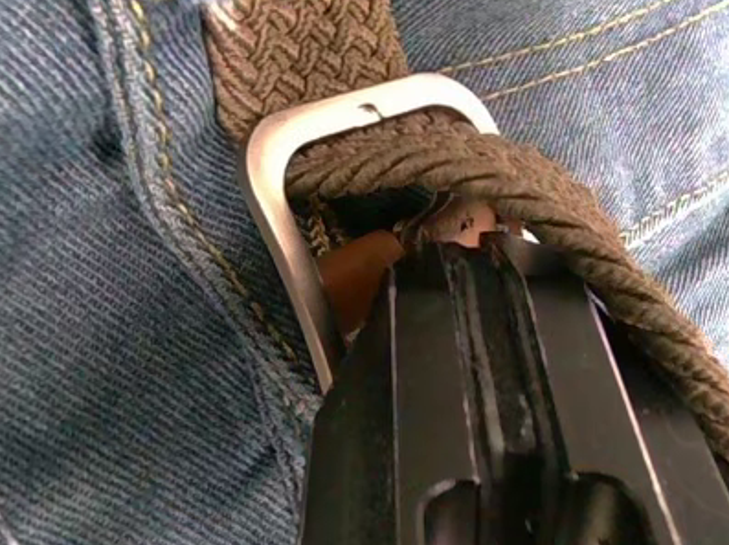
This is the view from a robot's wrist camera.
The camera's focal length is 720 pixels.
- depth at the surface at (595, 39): 14.8 cm
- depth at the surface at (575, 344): 6.7 cm
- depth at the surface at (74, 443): 10.1 cm
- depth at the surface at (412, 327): 7.1 cm
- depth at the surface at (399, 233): 9.7 cm
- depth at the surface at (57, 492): 10.2 cm
